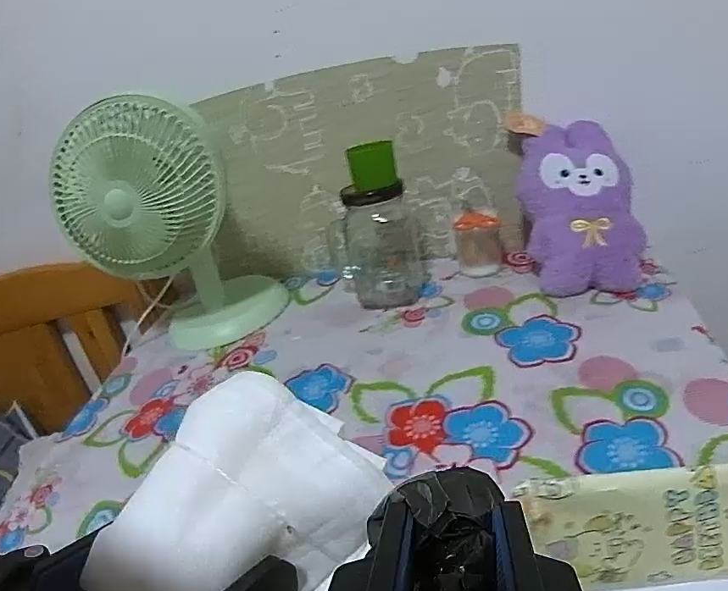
the surface at [172, 342] to the crumpled black plastic bag at [447, 568] straight line = 63.4 cm
the surface at [371, 425] range from camera = 42.8 cm
measured depth of the surface at [63, 241] = 81.9 cm
the yellow patterned fabric bin at [726, 526] z-depth = 18.9 cm
